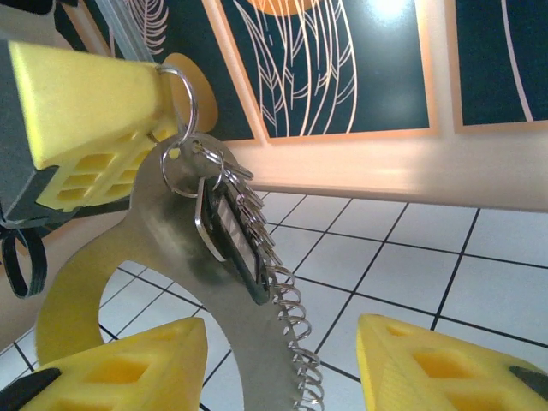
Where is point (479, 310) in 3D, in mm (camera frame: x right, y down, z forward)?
(213, 105, 346)

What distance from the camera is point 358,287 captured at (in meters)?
0.428

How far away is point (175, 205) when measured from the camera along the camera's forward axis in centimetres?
10.4

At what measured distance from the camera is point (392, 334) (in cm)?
7.7

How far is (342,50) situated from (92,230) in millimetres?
598

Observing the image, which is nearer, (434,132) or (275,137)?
(434,132)

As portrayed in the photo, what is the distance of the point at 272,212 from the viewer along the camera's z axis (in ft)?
2.162

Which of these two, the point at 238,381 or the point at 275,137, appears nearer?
the point at 238,381

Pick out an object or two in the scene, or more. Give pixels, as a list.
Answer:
- top ring (181,94)
- wire coil (295,338)
- tan keyring (163,244)

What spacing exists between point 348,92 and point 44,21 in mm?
443

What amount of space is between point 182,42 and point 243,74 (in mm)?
156

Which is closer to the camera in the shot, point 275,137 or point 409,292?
point 409,292

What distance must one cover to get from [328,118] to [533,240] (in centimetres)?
33.6

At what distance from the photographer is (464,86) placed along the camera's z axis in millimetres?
424

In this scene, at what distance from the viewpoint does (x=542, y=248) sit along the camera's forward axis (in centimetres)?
38.3

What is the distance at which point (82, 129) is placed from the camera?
0.091 meters

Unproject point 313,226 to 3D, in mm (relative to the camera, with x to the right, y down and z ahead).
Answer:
(68, 29, 573)

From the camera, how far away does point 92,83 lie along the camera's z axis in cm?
9.1
